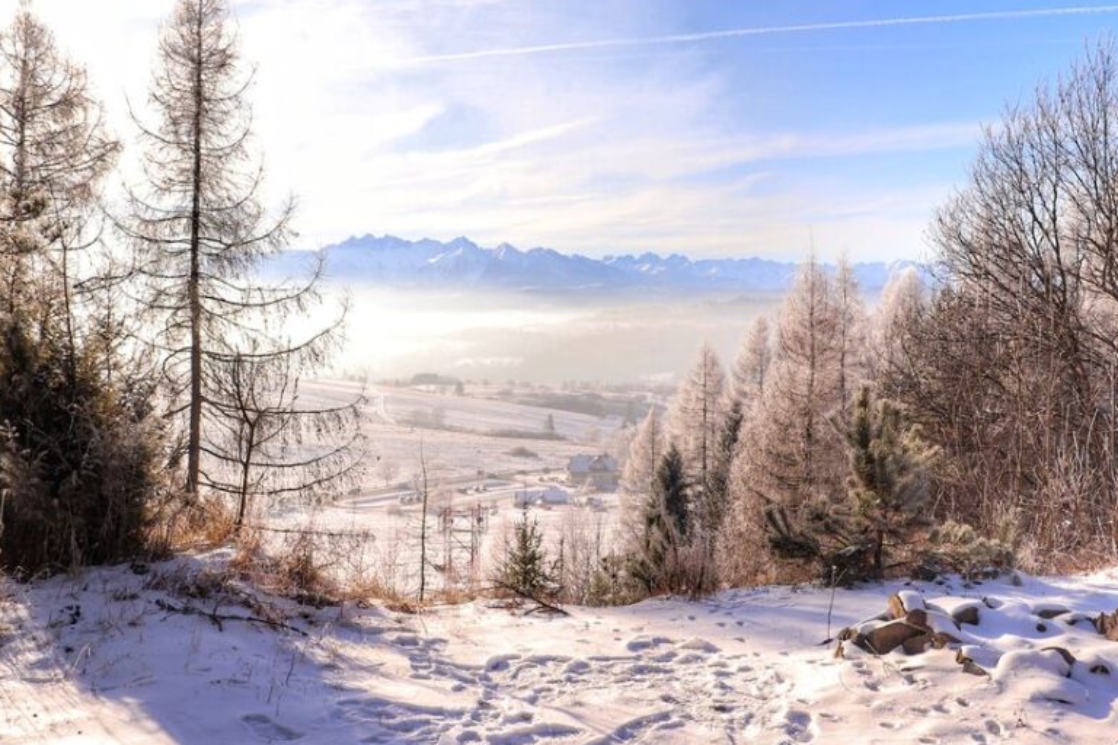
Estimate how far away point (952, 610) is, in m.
5.375
